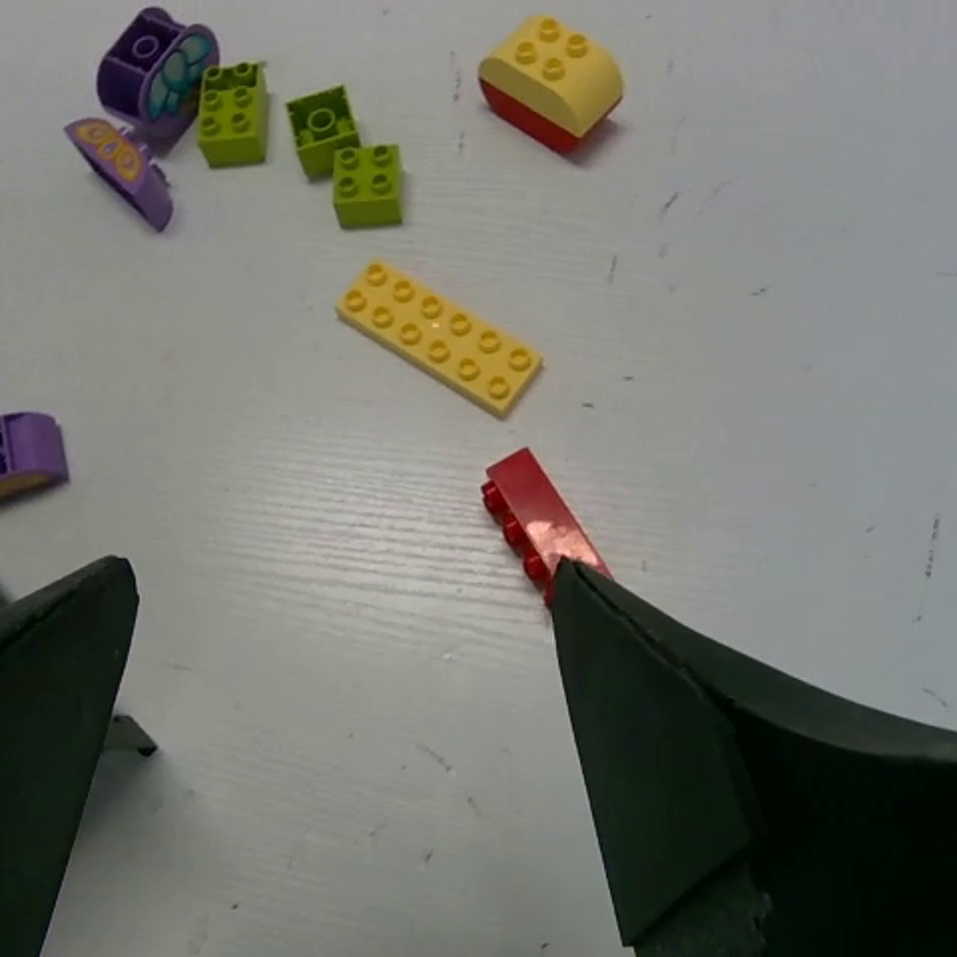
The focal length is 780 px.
Operator: How much jaw opening does the lime green lego located at <236, 94> require? Use a full sentence.
Robot: The real-world width of the lime green lego located at <236, 94> is close to 1.4 in.
Operator: How much jaw opening does the yellow lego located at <461, 349> require? Use a full sentence.
Robot: The real-world width of the yellow lego located at <461, 349> is close to 1.3 in.
Operator: Need the yellow lego located at <461, 349>'s length. Use a full sentence.
Robot: The overall length of the yellow lego located at <461, 349> works out to 3.7 in.
Operator: Give the true size of the lime green lego located at <236, 94> along its longest axis. Use a full sentence.
Robot: The real-world length of the lime green lego located at <236, 94> comes to approximately 2.1 in.
Operator: How far is the yellow lego located at <461, 349> to the lime green lego located at <236, 94>? Use a full sentence.
Robot: Measured in 3D, the distance from the yellow lego located at <461, 349> to the lime green lego located at <236, 94> is 7.3 in.
